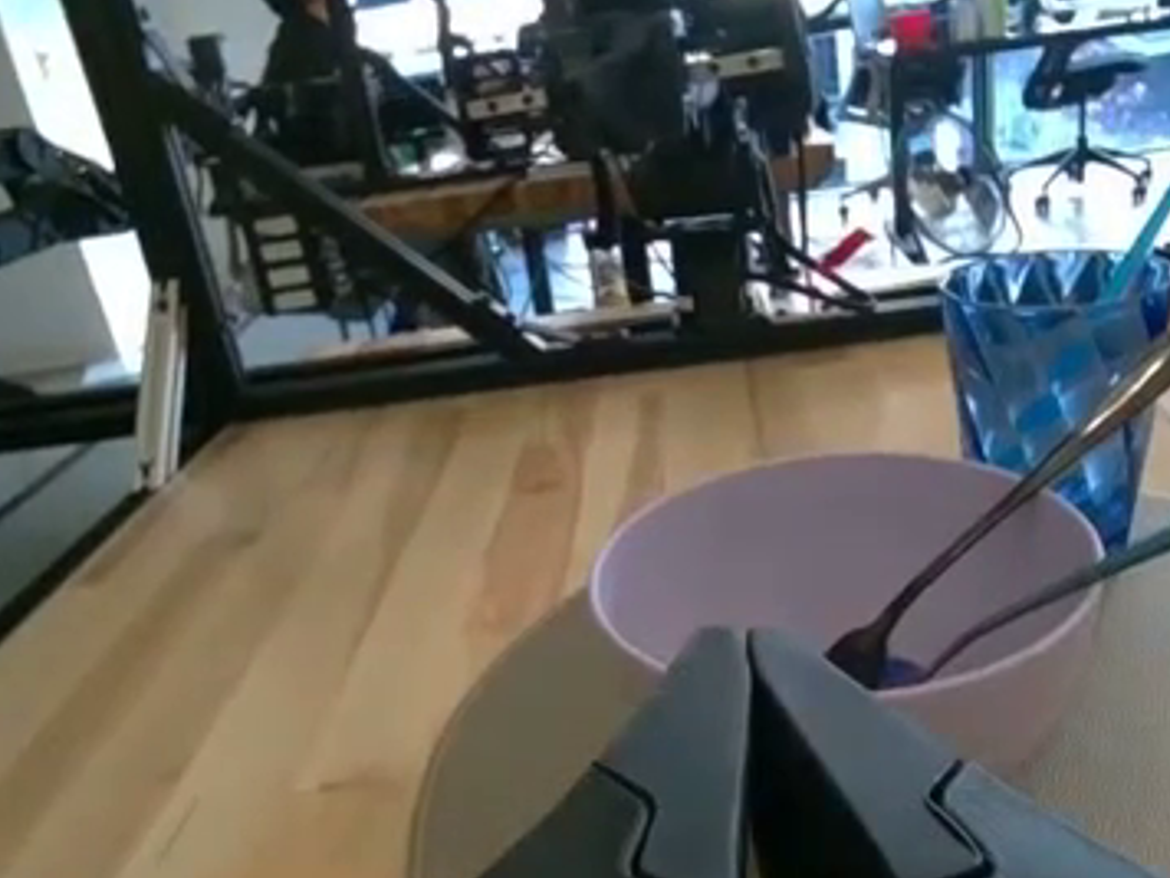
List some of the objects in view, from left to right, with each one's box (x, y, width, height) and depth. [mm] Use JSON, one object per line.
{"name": "pink bowl", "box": [588, 454, 513, 312], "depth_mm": 381}
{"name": "black office chair", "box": [1019, 39, 131, 178], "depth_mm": 4204}

